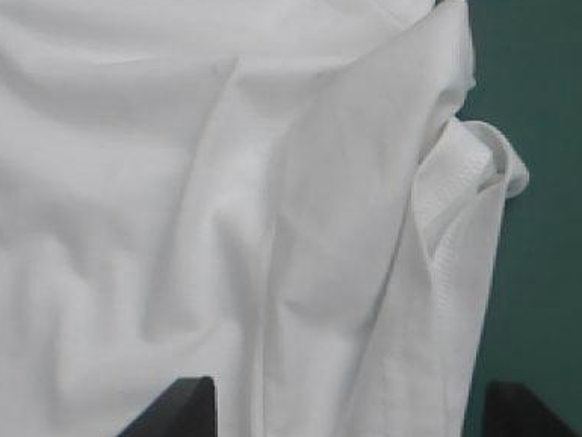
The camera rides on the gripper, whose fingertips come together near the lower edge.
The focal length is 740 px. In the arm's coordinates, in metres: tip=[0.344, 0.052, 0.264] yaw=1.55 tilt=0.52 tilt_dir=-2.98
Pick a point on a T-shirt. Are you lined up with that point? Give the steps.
T-shirt: at (165, 147)
Going straight down, the gripper lands at: (387, 383)
Offset right in the image ~ -0.097 m
Offset up in the image ~ 0.098 m
Image right, in the arm's axes = (cos(yaw), sin(yaw)) = (cos(1.55), sin(1.55)) = (0.021, 1.000)
Image up, in the arm's axes = (-sin(yaw), cos(yaw)) = (-1.000, 0.021)
Move = offset right * image right + offset up * image up = -0.097 * (0.021, 1.000) + 0.098 * (-1.000, 0.021) = (-0.100, -0.095) m
Goal = tip + move = (0.344, 0.052) + (-0.100, -0.095) = (0.244, -0.043) m
Length of the move = sqrt((-0.100)**2 + (-0.095)**2) = 0.138 m
Lined up (within 0.02 m)? 0.138 >= 0.02, so no
